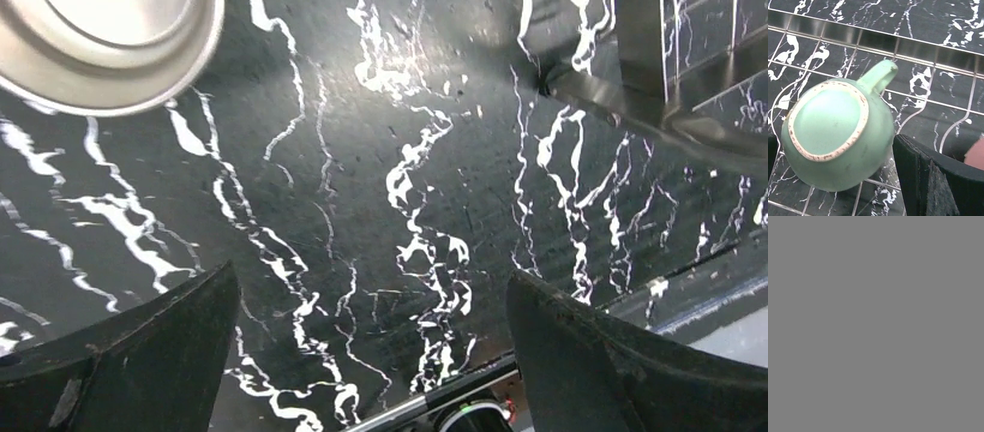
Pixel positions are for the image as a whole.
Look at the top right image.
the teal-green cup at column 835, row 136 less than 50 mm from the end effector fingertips Yes.
